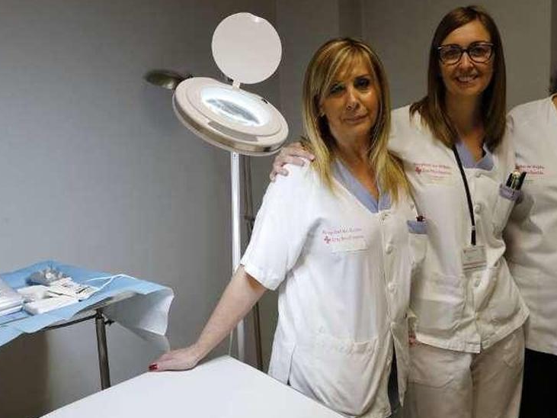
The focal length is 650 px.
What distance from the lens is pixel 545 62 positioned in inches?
82.0

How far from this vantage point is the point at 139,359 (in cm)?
223

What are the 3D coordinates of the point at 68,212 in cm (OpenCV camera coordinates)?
(-62, 1, 193)

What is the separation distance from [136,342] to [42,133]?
2.57ft

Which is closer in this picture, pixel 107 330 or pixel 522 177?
pixel 522 177

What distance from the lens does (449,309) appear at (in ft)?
4.97

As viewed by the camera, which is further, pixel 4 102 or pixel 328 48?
pixel 4 102

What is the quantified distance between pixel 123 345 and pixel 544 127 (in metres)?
1.47

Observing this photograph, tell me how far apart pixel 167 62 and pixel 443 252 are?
1162mm

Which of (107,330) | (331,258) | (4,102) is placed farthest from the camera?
(107,330)

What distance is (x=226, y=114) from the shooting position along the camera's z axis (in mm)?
1248

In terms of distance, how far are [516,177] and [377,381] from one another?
607 millimetres

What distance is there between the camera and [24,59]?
70.2 inches

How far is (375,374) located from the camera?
1406 millimetres

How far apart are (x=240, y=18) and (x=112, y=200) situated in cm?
88

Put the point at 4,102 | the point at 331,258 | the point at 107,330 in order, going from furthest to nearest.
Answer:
the point at 107,330 → the point at 4,102 → the point at 331,258

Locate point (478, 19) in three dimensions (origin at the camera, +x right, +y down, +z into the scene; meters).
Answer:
(0.47, -0.44, 1.50)

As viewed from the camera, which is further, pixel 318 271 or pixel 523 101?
pixel 523 101

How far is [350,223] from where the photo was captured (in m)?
1.37

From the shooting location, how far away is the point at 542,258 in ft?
5.46

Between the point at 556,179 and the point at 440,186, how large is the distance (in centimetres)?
33

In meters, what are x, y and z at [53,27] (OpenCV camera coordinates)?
(-0.63, -0.51, 1.85)

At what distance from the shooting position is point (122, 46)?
79.9 inches
